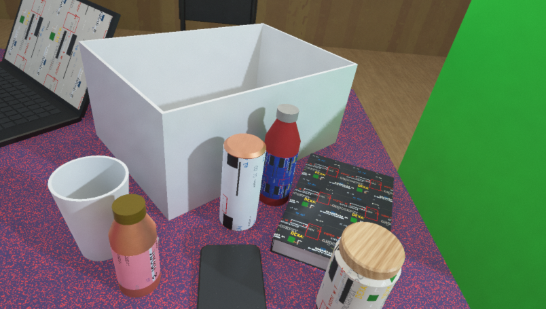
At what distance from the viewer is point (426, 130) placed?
0.998m

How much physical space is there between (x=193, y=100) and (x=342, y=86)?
1.035ft

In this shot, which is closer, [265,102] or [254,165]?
[254,165]

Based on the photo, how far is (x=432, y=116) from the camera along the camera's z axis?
3.190 ft

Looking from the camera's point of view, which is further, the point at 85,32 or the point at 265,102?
the point at 85,32

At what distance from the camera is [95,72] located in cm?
51.0

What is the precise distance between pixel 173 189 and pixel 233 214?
8.6cm

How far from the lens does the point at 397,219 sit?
1.773ft

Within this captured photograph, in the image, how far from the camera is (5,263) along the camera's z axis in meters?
0.393

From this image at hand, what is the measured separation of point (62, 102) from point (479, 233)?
91.5 cm

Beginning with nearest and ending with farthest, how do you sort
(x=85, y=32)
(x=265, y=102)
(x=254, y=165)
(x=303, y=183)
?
(x=254, y=165) → (x=265, y=102) → (x=303, y=183) → (x=85, y=32)

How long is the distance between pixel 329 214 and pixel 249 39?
0.445m

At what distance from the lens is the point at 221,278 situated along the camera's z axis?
1.326 ft

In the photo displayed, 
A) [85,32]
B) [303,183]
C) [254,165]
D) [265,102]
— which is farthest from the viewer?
[85,32]

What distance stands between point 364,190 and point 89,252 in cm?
39.6

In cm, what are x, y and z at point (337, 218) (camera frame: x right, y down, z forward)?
(9.2, 9.2, 48.6)

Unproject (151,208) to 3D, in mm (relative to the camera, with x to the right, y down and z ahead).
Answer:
(-175, 78, 491)

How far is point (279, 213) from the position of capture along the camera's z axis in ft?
1.696

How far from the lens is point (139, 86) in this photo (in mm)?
625

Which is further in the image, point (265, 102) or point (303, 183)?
point (303, 183)

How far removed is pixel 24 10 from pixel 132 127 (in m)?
0.535

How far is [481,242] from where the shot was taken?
2.419 ft

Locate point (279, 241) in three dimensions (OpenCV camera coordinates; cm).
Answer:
(0.9, 11.4, 44.3)
